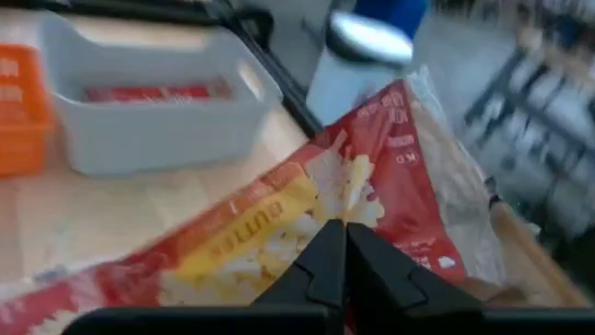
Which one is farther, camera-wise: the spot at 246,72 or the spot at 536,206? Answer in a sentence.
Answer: The spot at 536,206 sits farther back.
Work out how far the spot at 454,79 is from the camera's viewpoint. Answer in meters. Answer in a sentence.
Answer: It's 3.567 m away.
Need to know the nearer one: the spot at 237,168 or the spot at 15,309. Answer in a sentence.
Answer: The closer one is the spot at 15,309.
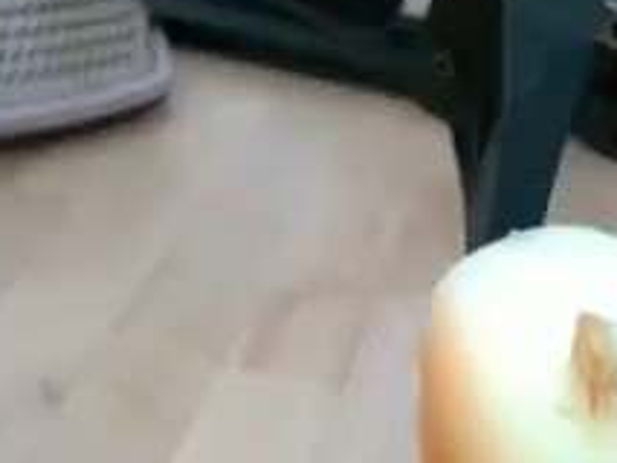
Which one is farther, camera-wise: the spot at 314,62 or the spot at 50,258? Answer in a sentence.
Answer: The spot at 314,62 sits farther back.
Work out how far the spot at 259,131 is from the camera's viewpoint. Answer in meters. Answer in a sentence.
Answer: It's 0.507 m away.
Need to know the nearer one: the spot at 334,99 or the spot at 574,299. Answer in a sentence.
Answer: The closer one is the spot at 574,299.
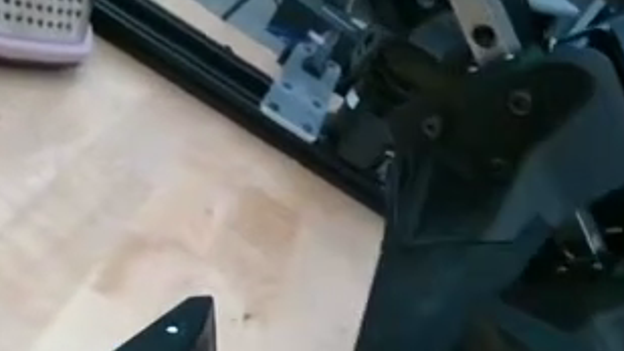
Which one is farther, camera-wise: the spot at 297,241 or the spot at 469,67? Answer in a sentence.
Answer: The spot at 297,241 sits farther back.
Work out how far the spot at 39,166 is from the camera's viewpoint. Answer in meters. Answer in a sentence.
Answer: It's 0.352 m away.
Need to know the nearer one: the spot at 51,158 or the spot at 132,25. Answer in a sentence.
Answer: The closer one is the spot at 51,158.
